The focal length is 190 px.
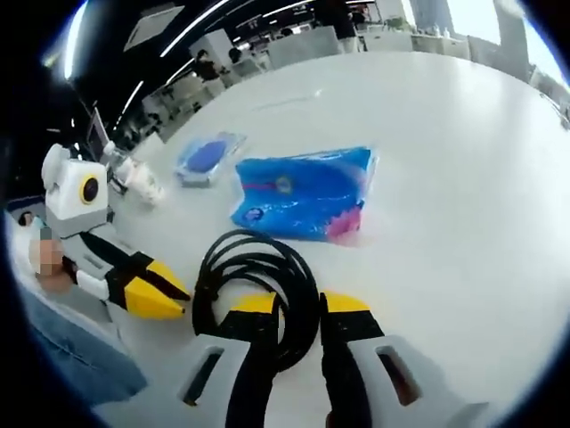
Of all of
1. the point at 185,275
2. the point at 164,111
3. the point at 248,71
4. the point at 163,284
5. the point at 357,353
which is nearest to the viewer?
the point at 357,353

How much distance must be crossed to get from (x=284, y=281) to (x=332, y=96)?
0.345m

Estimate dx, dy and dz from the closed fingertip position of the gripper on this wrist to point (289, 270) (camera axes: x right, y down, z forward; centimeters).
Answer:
(-1.7, -0.7, 1.1)

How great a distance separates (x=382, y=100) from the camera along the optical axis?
0.861ft

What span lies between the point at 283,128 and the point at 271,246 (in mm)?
212

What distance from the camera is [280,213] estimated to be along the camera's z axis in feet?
0.580

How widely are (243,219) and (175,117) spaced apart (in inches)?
209.84

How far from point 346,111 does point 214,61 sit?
3.797 meters

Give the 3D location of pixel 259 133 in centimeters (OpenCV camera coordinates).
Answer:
(-6.7, -13.5, 31.8)

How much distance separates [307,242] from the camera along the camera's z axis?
15.6 centimetres

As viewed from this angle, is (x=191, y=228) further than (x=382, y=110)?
No

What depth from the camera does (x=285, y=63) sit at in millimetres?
925

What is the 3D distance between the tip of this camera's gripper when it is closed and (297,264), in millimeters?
20

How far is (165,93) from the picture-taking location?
128.95 inches

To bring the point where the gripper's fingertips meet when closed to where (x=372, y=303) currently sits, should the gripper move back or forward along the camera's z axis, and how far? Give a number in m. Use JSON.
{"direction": "back", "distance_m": 0.019}

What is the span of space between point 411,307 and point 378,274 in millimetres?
36

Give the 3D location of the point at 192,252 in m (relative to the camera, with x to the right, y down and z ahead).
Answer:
(-0.123, 0.053, 0.194)

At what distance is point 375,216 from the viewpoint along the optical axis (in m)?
0.148

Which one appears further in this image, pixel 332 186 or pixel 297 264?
pixel 332 186

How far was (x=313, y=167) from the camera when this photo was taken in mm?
167

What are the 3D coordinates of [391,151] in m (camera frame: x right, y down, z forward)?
(0.106, -0.063, 0.185)

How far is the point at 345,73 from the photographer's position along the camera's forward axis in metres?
0.417

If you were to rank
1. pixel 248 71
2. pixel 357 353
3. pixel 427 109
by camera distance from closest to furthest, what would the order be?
pixel 357 353 < pixel 427 109 < pixel 248 71

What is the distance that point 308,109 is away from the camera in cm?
31.6

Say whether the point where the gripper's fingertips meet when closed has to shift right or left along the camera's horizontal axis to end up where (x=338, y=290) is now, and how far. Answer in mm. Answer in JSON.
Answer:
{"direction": "right", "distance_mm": 19}

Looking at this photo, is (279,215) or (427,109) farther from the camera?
(427,109)

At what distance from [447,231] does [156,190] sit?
1.508 ft
